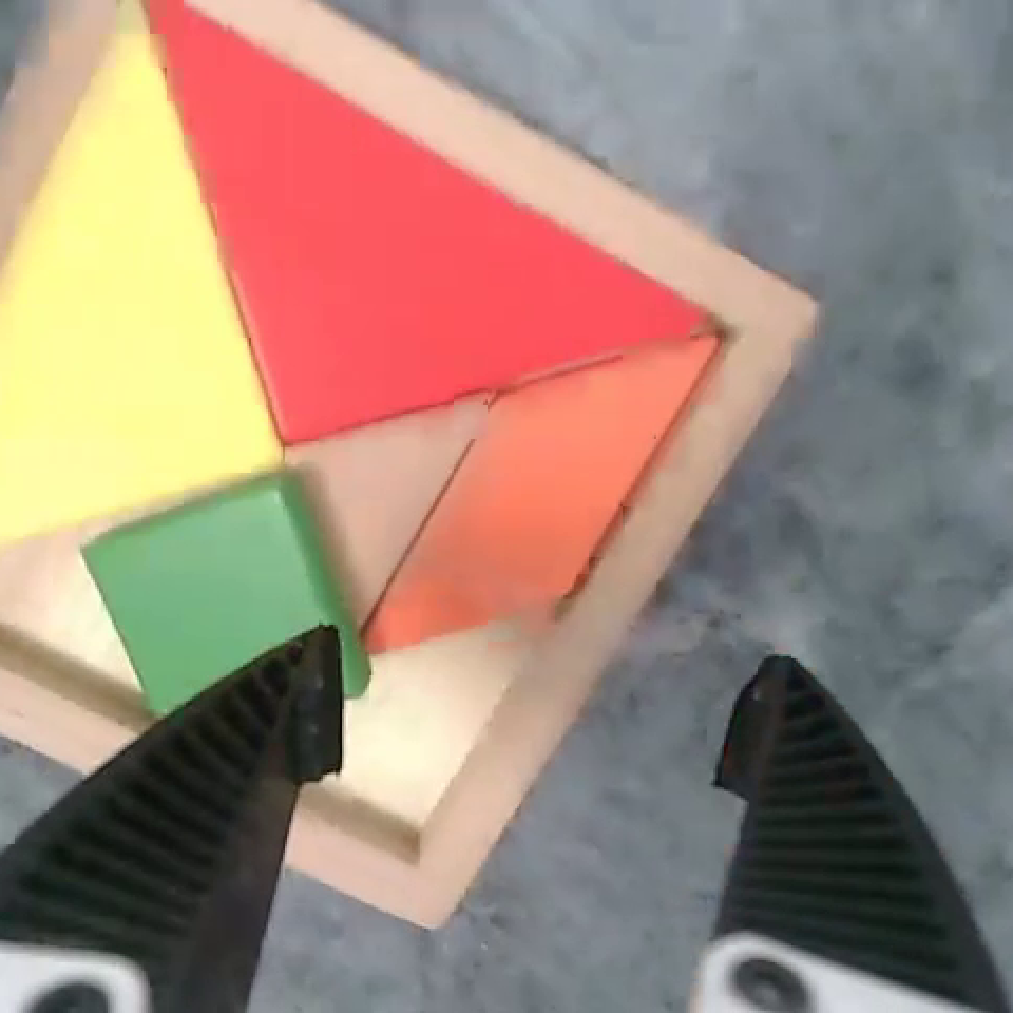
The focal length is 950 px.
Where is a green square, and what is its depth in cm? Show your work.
Position in the image: (220, 589)
Opposite edges: (128, 651), (334, 575)
Size in the image = √((334 - 128)² + (651 - 575)²) = 220 px
Actual size ≈ 3.4 cm
Depth = focal length · actual size / size in the image = 950 · 3.4 / 220 = 14.7 cm
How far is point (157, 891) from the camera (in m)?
0.08
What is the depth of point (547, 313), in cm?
14.3
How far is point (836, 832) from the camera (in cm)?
9.1
